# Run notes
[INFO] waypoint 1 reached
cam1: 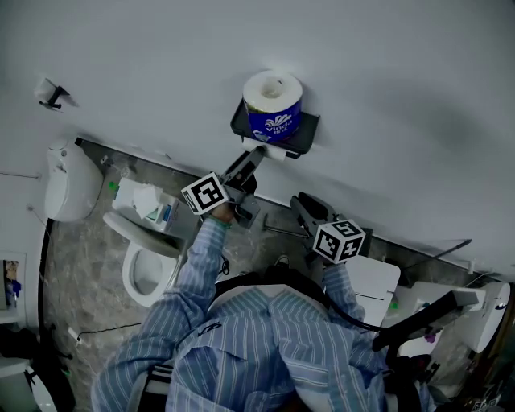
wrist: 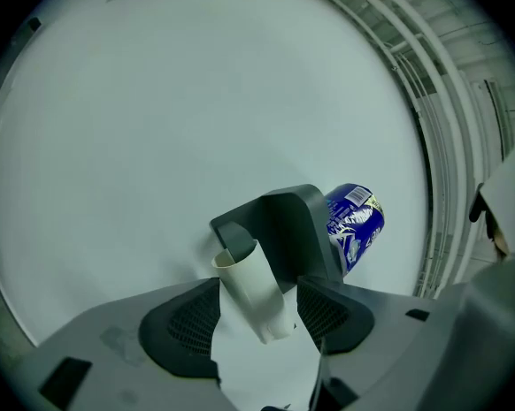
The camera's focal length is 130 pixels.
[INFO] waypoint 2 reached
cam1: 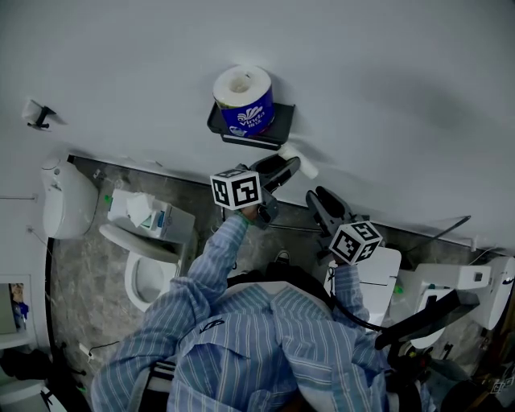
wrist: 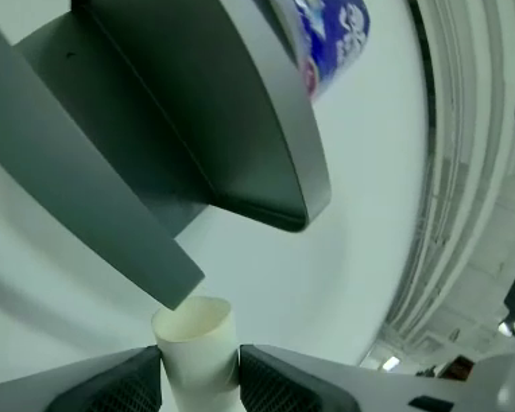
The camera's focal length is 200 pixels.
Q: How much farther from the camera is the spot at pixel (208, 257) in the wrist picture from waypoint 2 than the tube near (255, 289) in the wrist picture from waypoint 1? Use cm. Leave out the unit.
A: 9.1
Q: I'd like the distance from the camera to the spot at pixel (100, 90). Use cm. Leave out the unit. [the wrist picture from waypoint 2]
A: 9.2
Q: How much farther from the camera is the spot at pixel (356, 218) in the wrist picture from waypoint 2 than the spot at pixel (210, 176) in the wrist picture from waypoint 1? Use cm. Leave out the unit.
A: 24.5
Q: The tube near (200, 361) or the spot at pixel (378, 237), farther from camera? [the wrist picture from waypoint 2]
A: spot at pixel (378, 237)
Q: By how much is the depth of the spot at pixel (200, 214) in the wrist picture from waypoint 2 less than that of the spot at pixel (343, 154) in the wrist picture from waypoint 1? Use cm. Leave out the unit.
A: 8.3
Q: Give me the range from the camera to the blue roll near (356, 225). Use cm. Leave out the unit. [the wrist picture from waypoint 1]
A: 11.9
